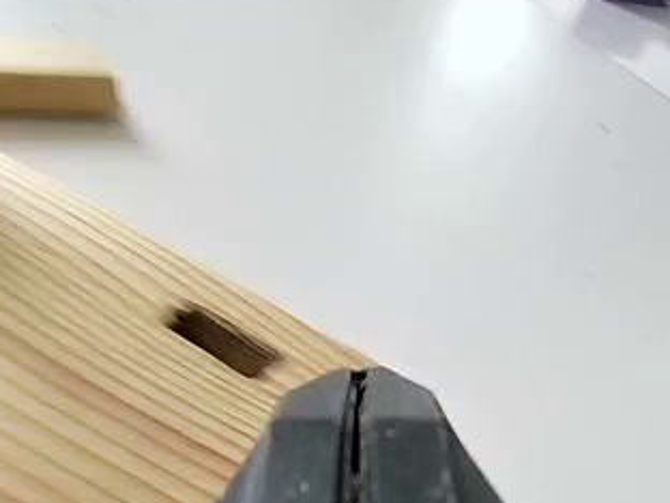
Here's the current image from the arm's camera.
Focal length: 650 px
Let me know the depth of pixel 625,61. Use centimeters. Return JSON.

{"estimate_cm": 52.7}

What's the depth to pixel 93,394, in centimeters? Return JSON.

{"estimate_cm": 16.3}

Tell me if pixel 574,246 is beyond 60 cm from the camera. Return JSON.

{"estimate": false}

